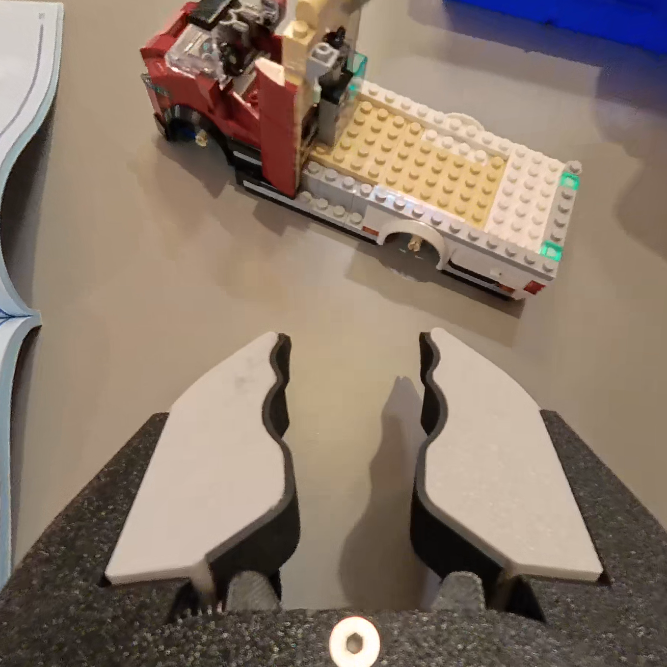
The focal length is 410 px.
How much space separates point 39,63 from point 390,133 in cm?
16.5

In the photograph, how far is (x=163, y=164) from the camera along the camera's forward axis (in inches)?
7.78

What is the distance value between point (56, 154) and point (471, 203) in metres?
0.18

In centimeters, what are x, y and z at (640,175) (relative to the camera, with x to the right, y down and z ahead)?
(16.9, -8.6, 22.2)

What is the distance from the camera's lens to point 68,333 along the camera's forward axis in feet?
0.53

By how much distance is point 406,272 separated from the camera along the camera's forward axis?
18.6cm

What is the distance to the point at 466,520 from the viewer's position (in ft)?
0.21

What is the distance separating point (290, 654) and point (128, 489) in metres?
0.04

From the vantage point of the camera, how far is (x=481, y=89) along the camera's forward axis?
0.774 ft

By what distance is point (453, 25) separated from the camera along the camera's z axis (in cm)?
25.5

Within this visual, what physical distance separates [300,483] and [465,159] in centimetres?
15.7

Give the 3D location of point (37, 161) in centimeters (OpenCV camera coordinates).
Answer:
(-12.6, -7.3, 19.2)

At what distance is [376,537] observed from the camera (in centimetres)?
14.1

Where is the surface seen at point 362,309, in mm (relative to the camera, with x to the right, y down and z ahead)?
(13, -10, 177)

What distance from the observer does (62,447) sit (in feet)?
0.48

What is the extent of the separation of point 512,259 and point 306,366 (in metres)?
0.09

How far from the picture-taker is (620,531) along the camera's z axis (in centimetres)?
6.2

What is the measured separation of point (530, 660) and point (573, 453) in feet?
0.14
